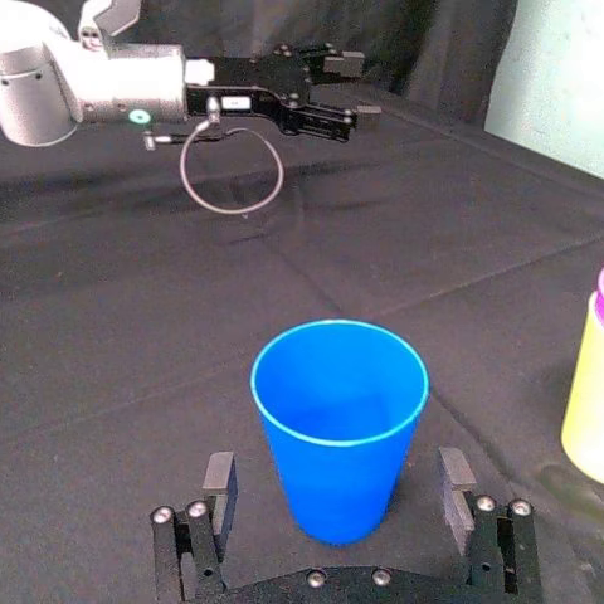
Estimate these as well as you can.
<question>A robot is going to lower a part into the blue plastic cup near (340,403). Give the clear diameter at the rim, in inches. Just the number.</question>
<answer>2.4</answer>
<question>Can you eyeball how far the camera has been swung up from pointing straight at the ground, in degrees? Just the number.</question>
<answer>53</answer>
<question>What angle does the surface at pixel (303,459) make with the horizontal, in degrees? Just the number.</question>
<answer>82</answer>
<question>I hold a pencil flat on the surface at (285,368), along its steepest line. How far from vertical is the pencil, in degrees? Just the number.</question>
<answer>10</answer>
